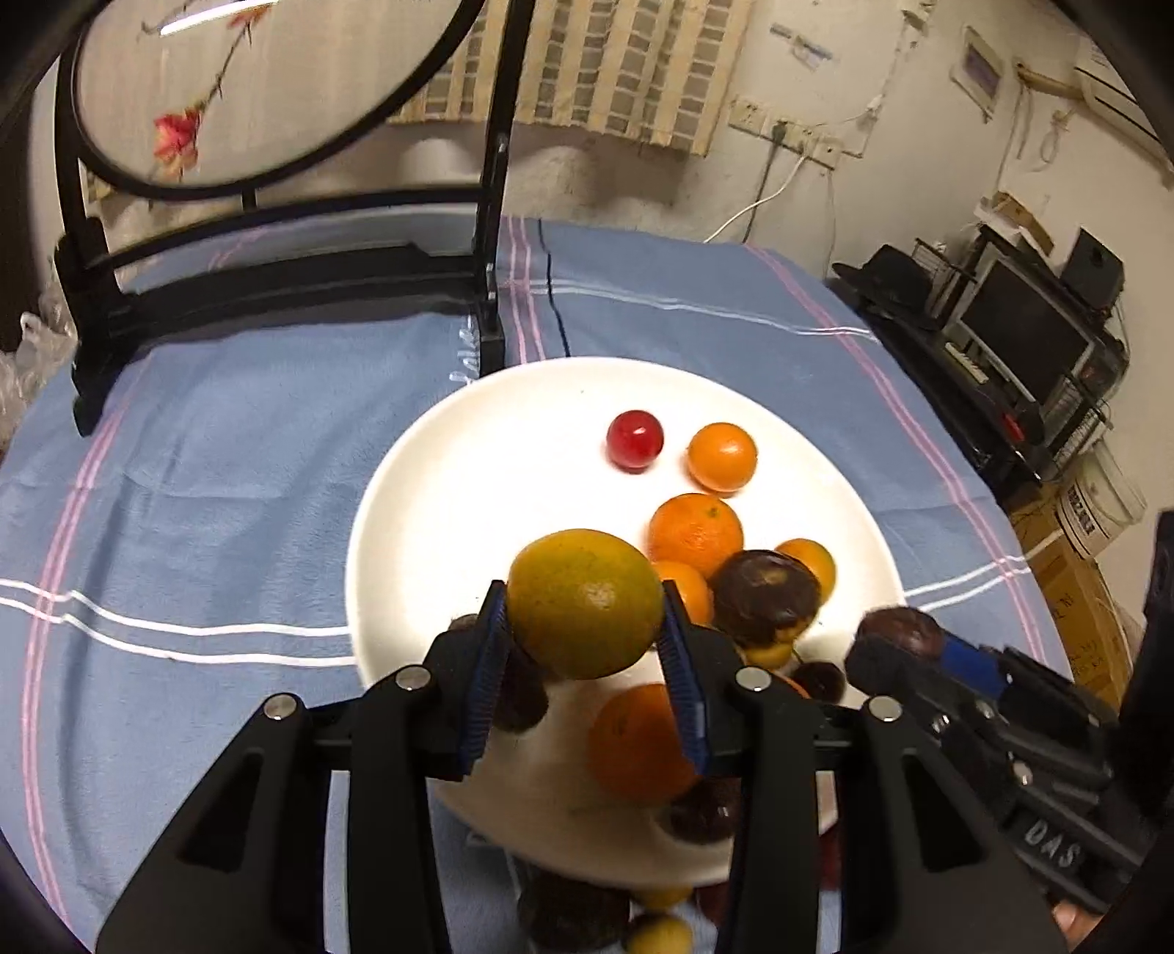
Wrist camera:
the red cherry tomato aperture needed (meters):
0.029
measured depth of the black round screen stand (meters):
0.239
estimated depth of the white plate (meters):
0.197
